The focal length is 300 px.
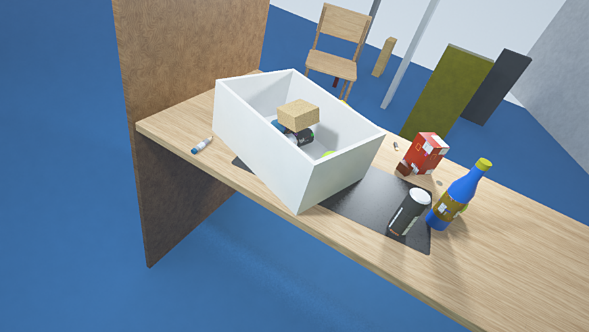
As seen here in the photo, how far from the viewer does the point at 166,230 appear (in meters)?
1.35

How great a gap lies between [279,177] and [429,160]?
536 millimetres

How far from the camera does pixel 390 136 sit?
119.9cm

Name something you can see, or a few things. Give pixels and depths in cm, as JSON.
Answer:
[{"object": "box", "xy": [298, 114], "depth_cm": 80.2}, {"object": "marker", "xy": [201, 145], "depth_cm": 86.4}, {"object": "block", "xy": [404, 168], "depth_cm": 100.5}, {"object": "bottle", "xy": [457, 197], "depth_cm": 77.6}]

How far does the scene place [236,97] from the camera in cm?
80.2

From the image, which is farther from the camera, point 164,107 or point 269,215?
point 269,215

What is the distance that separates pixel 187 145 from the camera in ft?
2.86

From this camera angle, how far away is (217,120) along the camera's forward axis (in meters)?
0.91

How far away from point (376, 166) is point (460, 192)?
0.975ft

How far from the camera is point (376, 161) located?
3.425ft

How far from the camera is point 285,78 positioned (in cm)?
102.4

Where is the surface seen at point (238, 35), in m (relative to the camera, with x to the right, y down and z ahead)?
(-0.207, -0.484, 1.136)

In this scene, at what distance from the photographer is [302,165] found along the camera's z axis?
69.3 cm

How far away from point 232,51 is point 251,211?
935mm

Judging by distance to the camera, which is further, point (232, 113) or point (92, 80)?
point (92, 80)

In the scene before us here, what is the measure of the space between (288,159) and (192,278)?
0.97 m

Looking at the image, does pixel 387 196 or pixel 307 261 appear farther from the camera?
pixel 307 261

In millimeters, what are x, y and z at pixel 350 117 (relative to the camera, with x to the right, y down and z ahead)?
(167, -145, 914)
